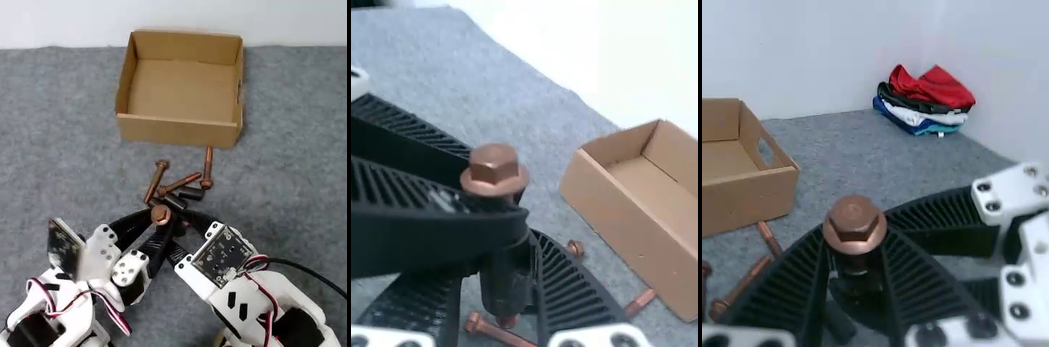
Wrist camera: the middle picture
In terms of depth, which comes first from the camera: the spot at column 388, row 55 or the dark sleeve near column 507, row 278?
the dark sleeve near column 507, row 278
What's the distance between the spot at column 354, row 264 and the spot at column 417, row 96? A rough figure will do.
16 inches
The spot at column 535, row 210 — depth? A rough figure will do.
14 inches
